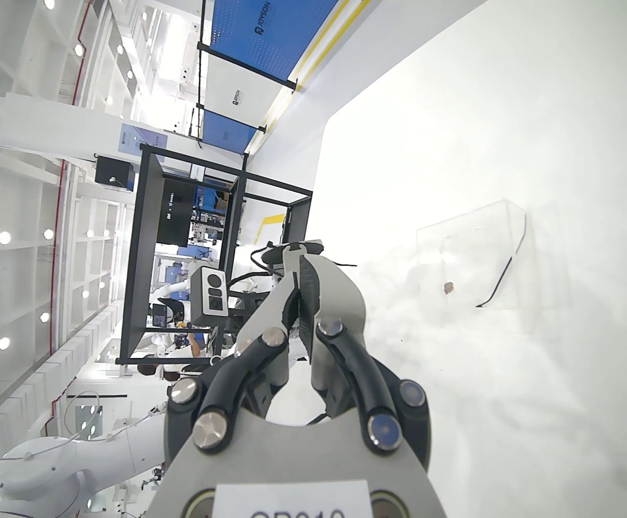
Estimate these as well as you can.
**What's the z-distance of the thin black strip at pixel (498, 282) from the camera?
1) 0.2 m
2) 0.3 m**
1)

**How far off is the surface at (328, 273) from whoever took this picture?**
0.1 m.

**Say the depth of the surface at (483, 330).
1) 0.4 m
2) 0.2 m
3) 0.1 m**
2)

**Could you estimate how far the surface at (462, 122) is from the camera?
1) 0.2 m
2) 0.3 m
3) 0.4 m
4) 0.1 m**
2)

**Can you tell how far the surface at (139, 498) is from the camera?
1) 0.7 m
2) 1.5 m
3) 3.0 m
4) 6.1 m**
3)

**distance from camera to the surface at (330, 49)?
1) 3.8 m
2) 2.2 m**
2)

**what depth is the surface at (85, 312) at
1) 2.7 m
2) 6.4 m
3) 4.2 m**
3)

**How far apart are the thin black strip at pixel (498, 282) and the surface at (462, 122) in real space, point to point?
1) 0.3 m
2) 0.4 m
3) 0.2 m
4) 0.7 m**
3)

